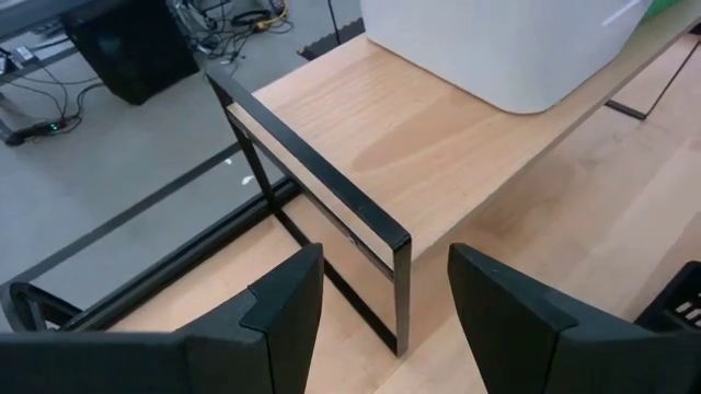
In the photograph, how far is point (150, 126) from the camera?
77.78 inches

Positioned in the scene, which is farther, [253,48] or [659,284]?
[253,48]

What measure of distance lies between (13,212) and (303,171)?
2204 mm

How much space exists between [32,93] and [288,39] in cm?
173.5

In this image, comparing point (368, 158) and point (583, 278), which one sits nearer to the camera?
point (368, 158)

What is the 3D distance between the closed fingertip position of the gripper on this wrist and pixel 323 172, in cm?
8.4

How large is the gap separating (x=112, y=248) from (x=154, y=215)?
21.4 centimetres

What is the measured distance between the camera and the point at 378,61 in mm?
293

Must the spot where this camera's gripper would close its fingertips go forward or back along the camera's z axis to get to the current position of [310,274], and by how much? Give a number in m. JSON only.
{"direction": "back", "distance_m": 0.024}

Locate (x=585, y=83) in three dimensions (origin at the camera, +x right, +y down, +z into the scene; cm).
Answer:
(16.3, -8.2, 24.6)

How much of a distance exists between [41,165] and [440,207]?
2.44 m

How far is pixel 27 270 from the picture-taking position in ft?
4.89

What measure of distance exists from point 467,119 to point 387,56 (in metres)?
0.10

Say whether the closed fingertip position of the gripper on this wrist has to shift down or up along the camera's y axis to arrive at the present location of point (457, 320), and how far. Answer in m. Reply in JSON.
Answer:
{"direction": "down", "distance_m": 0.084}

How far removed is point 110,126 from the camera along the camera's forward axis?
6.651ft

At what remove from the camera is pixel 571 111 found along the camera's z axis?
23.3 cm

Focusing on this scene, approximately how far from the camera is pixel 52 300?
1.198 ft

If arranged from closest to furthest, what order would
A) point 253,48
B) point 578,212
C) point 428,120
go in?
1. point 428,120
2. point 578,212
3. point 253,48

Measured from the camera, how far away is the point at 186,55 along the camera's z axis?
7.143ft

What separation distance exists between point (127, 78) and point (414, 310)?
7.572 feet

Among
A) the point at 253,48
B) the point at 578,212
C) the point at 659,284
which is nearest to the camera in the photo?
the point at 659,284

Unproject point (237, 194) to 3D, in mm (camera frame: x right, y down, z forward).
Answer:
(-518, -28, 1582)

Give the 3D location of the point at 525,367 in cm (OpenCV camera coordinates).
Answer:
(3.3, 3.2, 6.7)

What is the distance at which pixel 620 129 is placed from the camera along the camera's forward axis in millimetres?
412

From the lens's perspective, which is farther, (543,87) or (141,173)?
(141,173)

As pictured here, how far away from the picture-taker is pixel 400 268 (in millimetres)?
170

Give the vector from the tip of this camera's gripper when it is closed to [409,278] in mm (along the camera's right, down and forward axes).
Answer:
(19, 22, 75)
